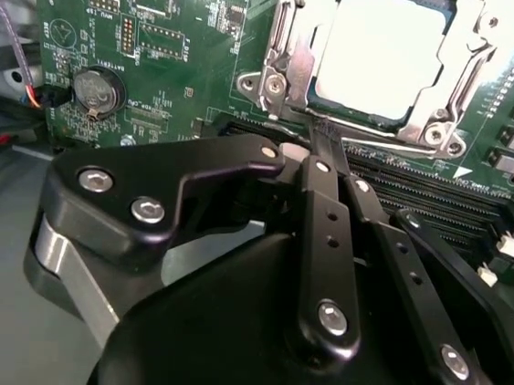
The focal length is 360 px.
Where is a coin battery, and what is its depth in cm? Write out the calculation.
Location: (96, 92)
Edge pixels: (87, 68), (111, 114)
Apparent size = √((111 - 87)² + (114 - 68)²) = 52 px
Physical size ≈ 2.2 cm
Distance from the camera = focal length × physical size / apparent size = 360 × 2.2 / 52 = 15.2 cm
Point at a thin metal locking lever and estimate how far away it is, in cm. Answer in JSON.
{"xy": [276, 34], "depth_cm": 14.0}
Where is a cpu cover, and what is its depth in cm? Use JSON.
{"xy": [461, 84], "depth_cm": 14.0}
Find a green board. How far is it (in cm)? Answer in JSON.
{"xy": [183, 84], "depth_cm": 16.1}
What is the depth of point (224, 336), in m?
0.060
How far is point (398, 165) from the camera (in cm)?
16.4
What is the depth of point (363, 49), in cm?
13.6
